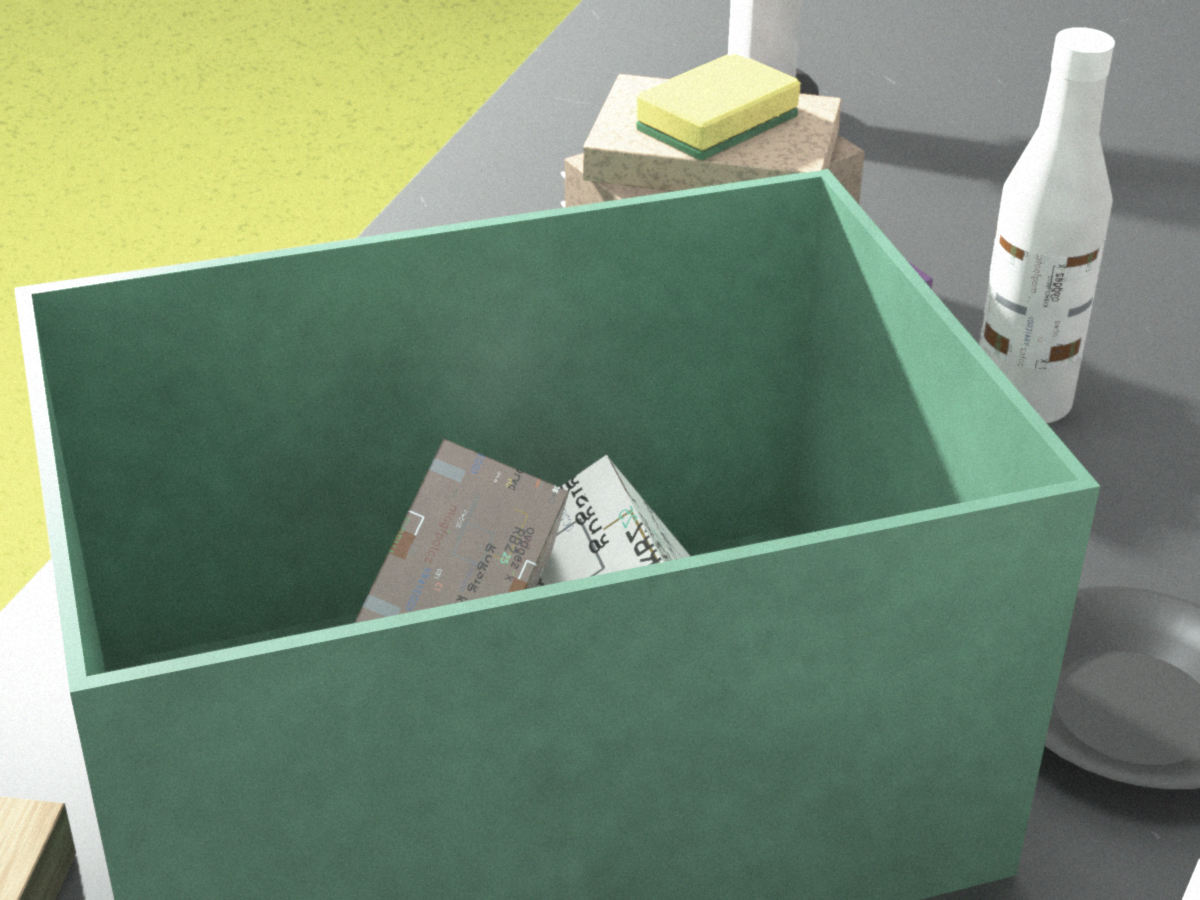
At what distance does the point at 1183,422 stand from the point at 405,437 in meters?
0.487

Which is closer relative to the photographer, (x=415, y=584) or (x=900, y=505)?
(x=415, y=584)

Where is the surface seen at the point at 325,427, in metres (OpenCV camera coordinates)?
(-0.131, -0.011, 0.902)

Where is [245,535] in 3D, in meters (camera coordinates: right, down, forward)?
(-0.173, 0.042, 0.924)

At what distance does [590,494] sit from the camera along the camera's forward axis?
89.5cm

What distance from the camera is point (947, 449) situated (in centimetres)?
82.3

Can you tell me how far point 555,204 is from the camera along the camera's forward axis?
4.349ft

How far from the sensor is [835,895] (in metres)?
0.812

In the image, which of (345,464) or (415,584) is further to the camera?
(345,464)

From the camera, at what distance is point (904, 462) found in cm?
87.0

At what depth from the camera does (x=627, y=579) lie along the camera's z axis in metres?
0.667

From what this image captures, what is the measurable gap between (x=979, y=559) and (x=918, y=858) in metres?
0.167

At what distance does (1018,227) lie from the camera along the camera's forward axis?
1054mm

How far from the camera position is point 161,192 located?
312.5cm

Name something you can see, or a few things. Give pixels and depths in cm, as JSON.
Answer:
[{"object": "plate", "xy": [1131, 688], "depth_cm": 93.6}, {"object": "bottle", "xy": [1053, 234], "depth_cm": 104.4}]

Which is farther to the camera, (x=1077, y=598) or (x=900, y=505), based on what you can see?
(x=1077, y=598)

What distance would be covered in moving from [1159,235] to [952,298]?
0.578 ft

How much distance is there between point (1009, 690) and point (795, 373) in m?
0.255
